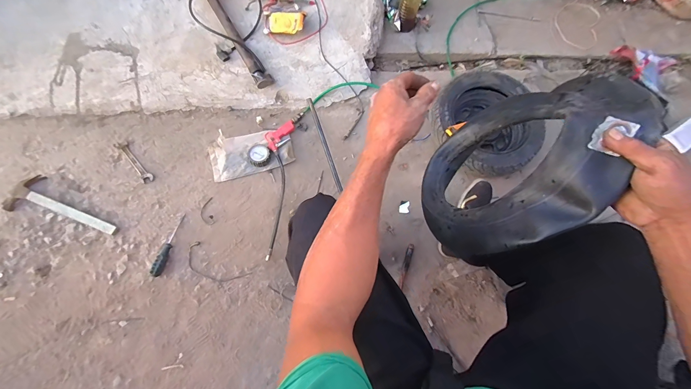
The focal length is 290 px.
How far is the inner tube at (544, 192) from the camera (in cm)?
52.5
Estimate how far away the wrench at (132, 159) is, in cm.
92.6
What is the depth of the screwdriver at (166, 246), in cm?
85.7
